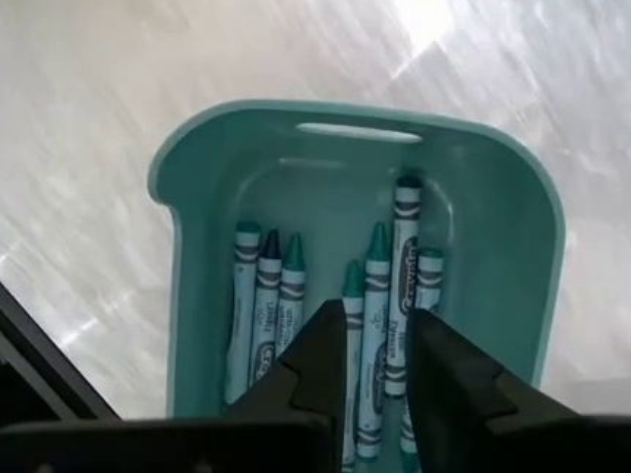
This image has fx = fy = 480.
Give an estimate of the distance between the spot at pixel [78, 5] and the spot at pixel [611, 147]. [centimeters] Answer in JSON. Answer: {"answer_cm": 19.2}
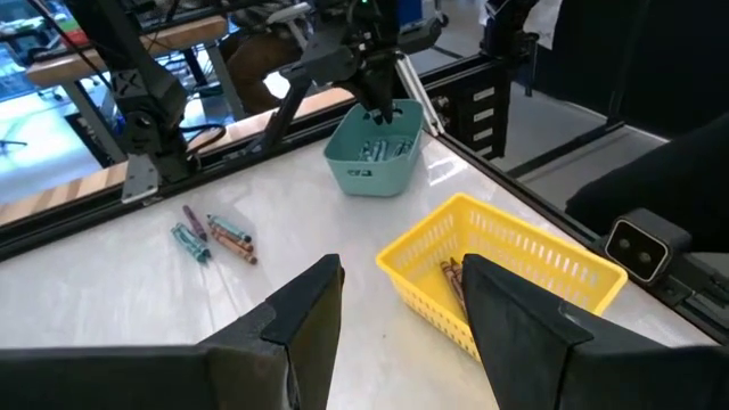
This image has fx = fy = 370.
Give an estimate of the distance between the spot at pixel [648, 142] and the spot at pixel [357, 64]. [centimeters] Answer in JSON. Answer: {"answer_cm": 190.2}
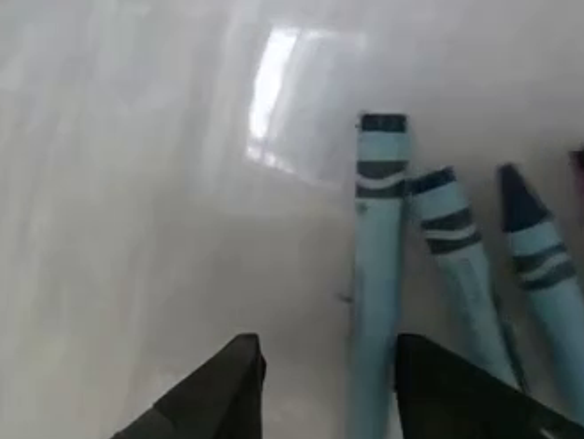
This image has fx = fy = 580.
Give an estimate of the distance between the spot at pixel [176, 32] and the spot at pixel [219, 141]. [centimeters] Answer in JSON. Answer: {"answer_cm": 2.1}
